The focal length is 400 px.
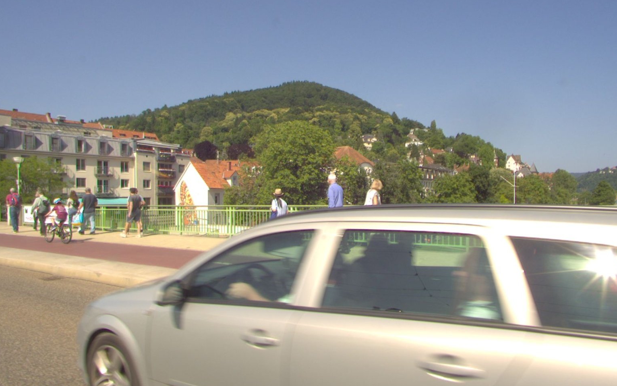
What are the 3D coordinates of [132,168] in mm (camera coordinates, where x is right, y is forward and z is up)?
(-27951, 63161, 3807)

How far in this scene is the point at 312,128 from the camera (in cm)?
4429

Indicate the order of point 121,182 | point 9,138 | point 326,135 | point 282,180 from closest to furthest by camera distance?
1. point 282,180
2. point 326,135
3. point 9,138
4. point 121,182

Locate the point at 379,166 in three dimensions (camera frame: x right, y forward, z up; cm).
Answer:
(1026, 5720, 374)

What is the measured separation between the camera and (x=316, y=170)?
36.3m

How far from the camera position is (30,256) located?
964 centimetres

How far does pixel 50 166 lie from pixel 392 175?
149ft

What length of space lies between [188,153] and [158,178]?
773 centimetres

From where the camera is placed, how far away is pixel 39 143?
54.3 metres

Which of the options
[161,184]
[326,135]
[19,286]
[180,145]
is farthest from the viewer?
[180,145]

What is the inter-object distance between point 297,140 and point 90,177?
38.3m

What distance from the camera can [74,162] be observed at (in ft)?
187

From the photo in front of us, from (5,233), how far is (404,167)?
1915 inches

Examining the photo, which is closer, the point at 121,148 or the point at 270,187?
the point at 270,187

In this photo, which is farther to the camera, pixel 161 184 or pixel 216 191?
pixel 161 184

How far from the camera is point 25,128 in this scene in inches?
2258

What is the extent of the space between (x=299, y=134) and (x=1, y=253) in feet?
90.3

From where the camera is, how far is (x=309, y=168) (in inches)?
1413

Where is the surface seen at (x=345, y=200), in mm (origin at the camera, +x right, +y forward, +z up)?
(892, 9457, -172)

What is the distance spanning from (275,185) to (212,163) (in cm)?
2946

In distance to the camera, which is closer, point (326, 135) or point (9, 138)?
point (326, 135)

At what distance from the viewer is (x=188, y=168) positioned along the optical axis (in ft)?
197

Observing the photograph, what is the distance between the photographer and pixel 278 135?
3905cm
